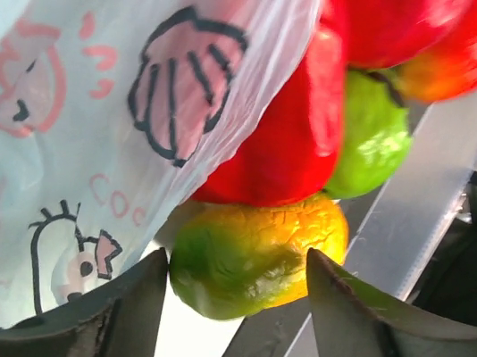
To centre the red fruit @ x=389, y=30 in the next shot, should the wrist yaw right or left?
right

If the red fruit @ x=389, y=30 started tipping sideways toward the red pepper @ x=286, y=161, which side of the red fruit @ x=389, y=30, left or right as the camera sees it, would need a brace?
left

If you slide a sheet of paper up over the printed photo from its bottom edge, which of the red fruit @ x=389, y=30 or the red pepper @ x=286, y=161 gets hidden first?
the red pepper

